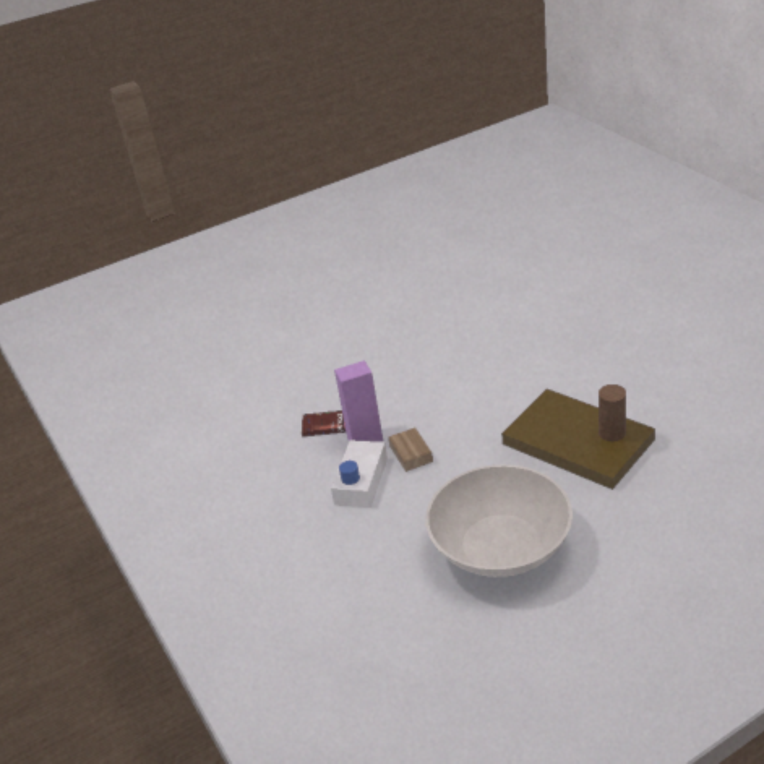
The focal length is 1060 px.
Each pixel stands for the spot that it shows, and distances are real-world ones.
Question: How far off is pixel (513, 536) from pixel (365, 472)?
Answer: 16 centimetres.

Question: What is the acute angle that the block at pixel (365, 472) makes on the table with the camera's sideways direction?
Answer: 77°.

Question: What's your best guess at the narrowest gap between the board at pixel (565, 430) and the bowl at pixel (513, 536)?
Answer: 5 centimetres.

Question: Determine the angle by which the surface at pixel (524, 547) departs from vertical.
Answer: 89°.

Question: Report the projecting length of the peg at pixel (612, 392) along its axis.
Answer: 5 centimetres.

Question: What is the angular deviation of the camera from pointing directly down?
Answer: 53°.

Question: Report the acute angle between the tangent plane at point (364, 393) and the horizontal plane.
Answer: 90°.

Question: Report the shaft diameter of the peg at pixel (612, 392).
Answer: 3 centimetres.

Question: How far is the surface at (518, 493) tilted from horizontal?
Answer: 50°.

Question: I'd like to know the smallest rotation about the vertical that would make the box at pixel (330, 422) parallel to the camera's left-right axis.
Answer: 0°.

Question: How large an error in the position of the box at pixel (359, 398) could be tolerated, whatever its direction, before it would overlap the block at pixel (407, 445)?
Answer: 1 centimetre.

